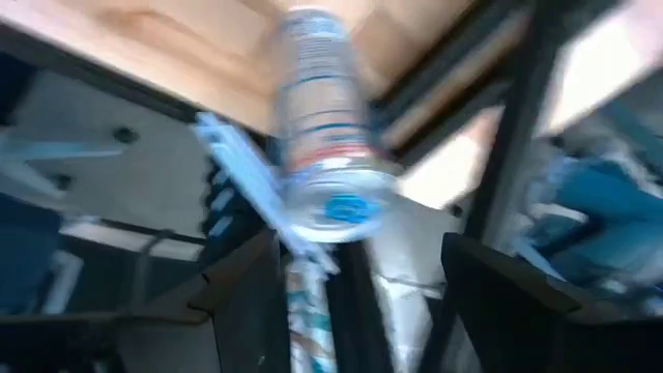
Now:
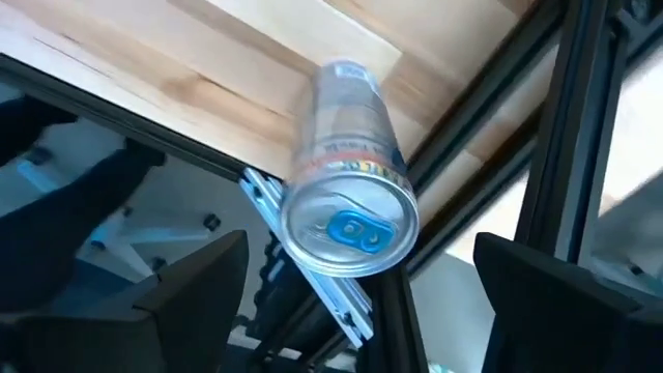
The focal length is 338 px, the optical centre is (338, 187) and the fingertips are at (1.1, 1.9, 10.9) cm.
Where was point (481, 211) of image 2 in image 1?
[439, 144]
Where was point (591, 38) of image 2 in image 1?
[540, 34]
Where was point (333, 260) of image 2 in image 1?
[323, 227]
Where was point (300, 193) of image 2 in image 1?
[304, 189]
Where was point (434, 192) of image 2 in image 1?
[399, 130]
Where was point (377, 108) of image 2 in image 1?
[356, 76]
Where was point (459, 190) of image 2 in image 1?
[417, 130]
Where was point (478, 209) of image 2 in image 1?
[436, 143]
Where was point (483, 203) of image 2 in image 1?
[437, 142]
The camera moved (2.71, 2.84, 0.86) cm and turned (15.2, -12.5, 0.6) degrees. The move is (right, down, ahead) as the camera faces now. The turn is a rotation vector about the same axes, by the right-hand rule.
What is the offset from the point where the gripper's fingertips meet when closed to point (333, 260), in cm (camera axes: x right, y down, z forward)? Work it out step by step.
In image 1: (323, 227)
Lens distortion: small
Without the rotation = (323, 227) rotated by (-15.2, 12.5, -0.6) degrees = (400, 325)
Shift in x = 400 - 333 = 67 px
Pixels from centre = 400 - 338 = 62 px
Depth = (focal length * move right - pixels from centre * move ahead) / shift = (338 * 2.71 - 62 * 0.86) / 67 = (915.98 - 53.32) / 67 = 862.66 / 67 = 12.9 cm
Right of the camera = (x - centre x) * depth / focal length = (333 - 338) * 12.9 / 338 = -0.2 cm
Down from the camera = (y - centre y) * depth / focal length = (260 - 187) * 12.9 / 338 = 2.8 cm
Offset = (right, down, depth) - fingertips = (-0.2, 2.8, 12.9) - (1.1, 1.9, 10.9) = (-1.3, 0.9, 2.0) cm
Between the fingers? no
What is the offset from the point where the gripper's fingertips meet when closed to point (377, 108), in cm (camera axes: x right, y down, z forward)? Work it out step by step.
In image 1: (356, 76)
Lens distortion: small
Without the rotation = (356, 76) rotated by (-15.2, 12.5, -0.6) degrees = (429, 167)
Shift in y = 167 - 108 = 59 px
Pixels from centre = 167 - 187 = -20 px
Depth = (focal length * move down - pixels from centre * move ahead) / shift = (338 * 2.84 - (-20) * 0.86) / 59 = (959.92 - (-17.2)) / 59 = 977.12 / 59 = 16.6 cm
Right of the camera = (x - centre x) * depth / focal length = (377 - 338) * 16.6 / 338 = 1.9 cm
Down from the camera = (y - centre y) * depth / focal length = (108 - 187) * 16.6 / 338 = -3.9 cm
Offset = (right, down, depth) - fingertips = (1.9, -3.9, 16.6) - (1.1, 1.9, 10.9) = (0.8, -5.8, 5.7) cm
Between the fingers? no
